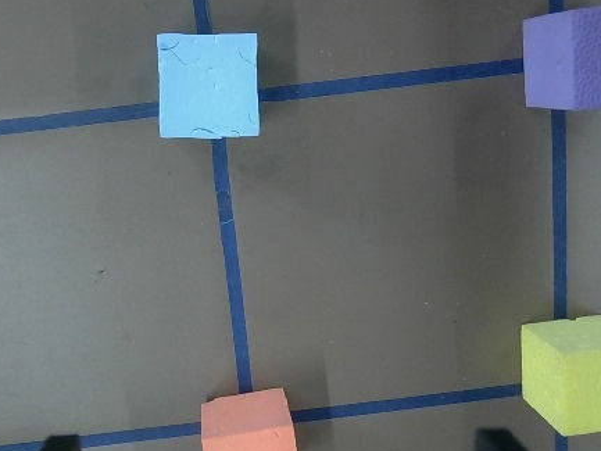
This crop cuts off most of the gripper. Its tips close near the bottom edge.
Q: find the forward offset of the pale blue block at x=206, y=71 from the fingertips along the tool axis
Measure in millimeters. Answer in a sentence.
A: The fingertips would come level with the pale blue block at x=206, y=71 after a forward move of 233 mm.
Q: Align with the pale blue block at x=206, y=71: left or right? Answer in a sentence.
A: To line up with the pale blue block at x=206, y=71, the gripper must shift left.
